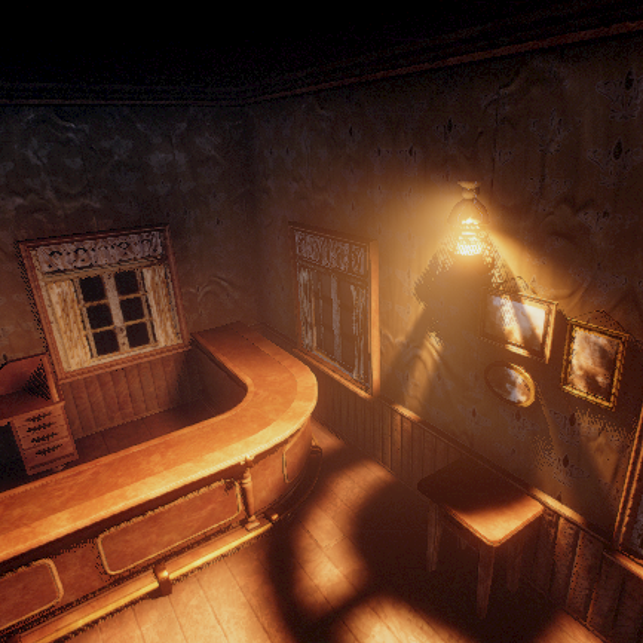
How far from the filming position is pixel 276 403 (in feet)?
15.2

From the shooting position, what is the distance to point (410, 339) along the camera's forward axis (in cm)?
428

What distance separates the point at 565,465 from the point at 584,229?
1.61m

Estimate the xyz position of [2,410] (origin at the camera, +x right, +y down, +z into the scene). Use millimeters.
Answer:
(-3300, 927, 5075)

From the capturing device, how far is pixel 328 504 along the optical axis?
466 centimetres

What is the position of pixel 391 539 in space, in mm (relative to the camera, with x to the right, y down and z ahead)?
(630, 1952, 4188)

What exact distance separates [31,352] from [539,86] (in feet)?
18.4

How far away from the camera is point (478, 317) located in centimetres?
348

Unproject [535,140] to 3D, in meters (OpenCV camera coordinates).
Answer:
(1.30, -1.10, 2.85)

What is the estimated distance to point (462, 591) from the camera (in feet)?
12.0

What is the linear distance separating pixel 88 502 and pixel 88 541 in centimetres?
28

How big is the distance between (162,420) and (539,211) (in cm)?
521

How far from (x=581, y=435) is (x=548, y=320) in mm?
796

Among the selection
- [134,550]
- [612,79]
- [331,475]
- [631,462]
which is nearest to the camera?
[612,79]

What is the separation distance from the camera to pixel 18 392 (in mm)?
5428

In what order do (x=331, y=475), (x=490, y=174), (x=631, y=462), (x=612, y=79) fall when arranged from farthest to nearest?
(x=331, y=475)
(x=490, y=174)
(x=631, y=462)
(x=612, y=79)

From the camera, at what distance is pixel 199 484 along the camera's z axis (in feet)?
12.6

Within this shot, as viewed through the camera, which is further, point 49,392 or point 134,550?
point 49,392

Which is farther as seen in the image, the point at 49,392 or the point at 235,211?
the point at 235,211

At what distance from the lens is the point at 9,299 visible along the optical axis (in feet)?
17.3

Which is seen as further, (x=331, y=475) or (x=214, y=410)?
(x=214, y=410)

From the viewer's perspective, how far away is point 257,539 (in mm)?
4267

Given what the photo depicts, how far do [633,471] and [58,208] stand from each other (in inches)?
226
